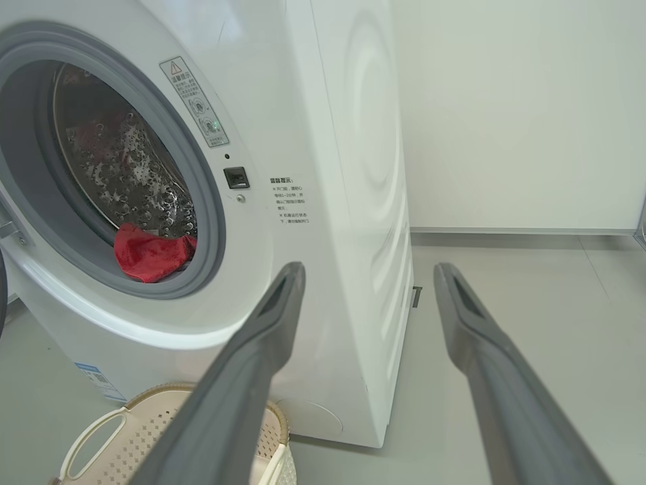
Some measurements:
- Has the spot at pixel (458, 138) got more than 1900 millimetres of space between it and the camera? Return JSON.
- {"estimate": false}
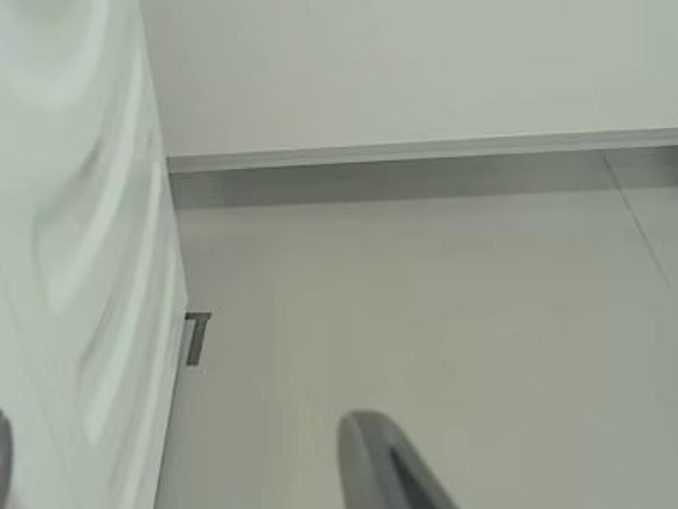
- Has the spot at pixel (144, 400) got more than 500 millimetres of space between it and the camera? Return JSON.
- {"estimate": true}
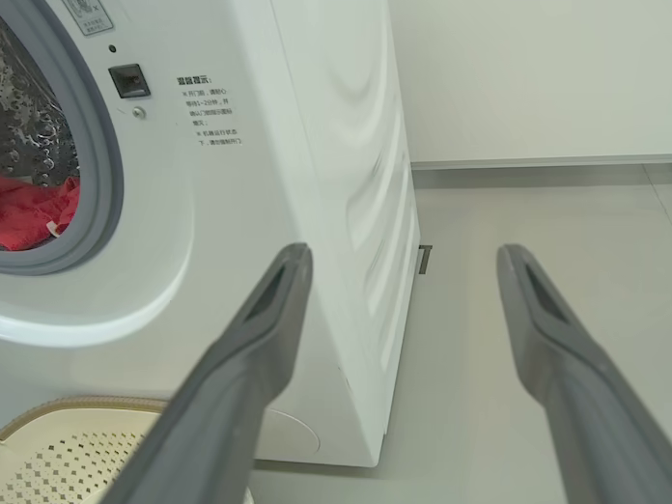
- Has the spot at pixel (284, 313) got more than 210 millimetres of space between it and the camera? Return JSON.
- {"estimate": false}
